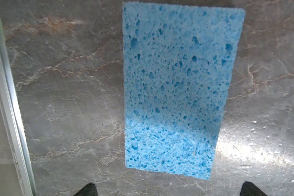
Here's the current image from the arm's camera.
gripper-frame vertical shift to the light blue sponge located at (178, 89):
2 inches up
